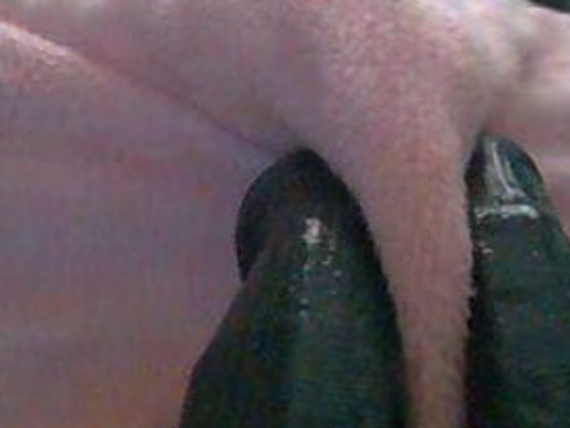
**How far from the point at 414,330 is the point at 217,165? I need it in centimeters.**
Around 4.4cm.

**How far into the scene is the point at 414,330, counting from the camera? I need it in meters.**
Approximately 0.066m.

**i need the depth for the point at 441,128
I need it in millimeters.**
The depth is 74mm.

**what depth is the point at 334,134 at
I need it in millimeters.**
76mm or so.

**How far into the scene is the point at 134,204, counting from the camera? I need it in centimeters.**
The depth is 10.7cm.

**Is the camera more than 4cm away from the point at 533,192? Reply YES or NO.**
YES

